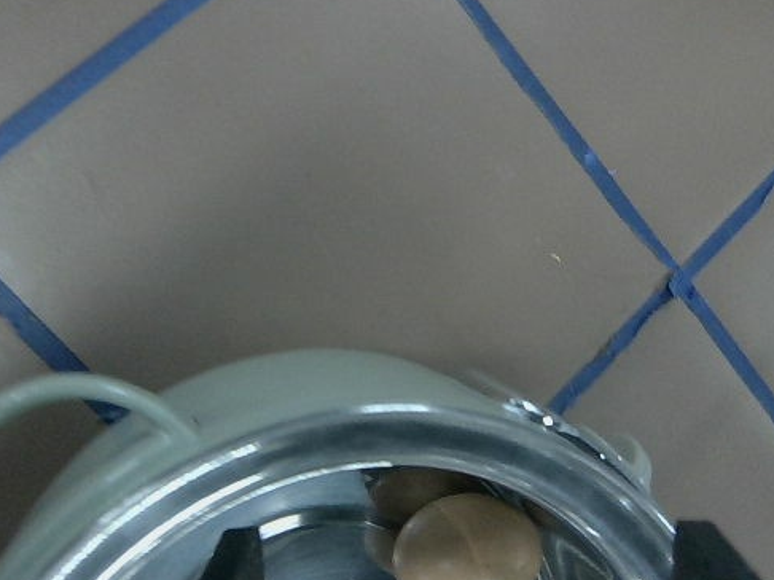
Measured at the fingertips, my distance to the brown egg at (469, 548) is 114 mm.
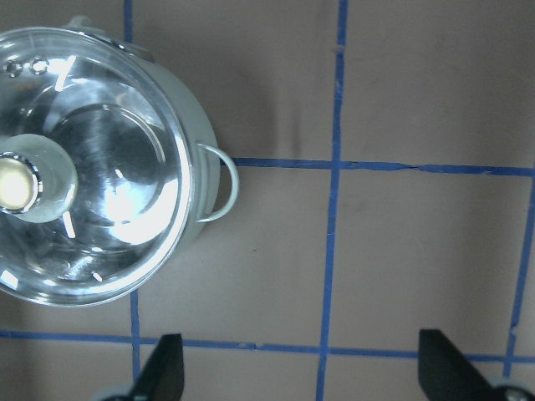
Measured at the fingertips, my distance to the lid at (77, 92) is 353 mm.
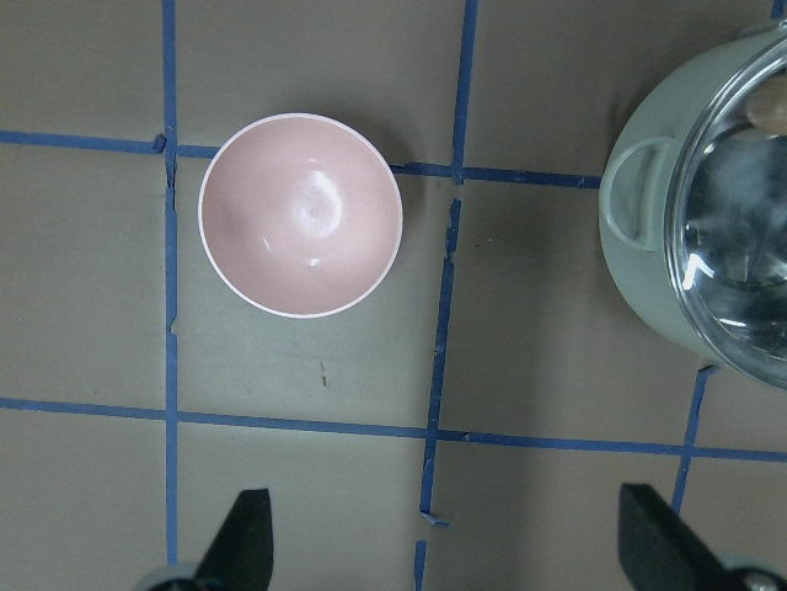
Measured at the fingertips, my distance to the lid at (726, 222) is 385 mm.
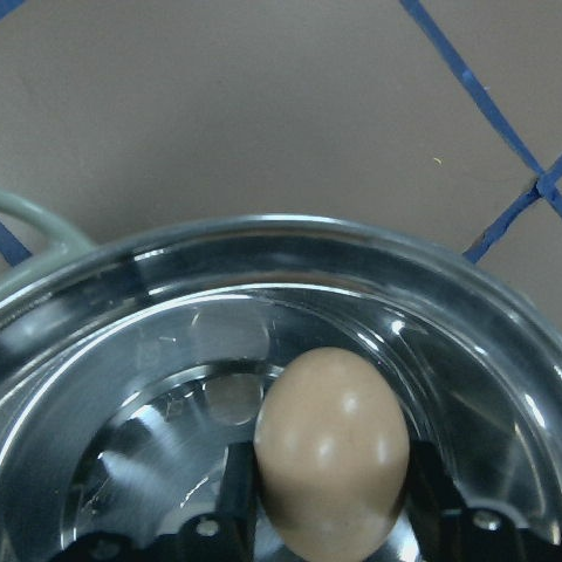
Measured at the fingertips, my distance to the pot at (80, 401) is 97 mm.
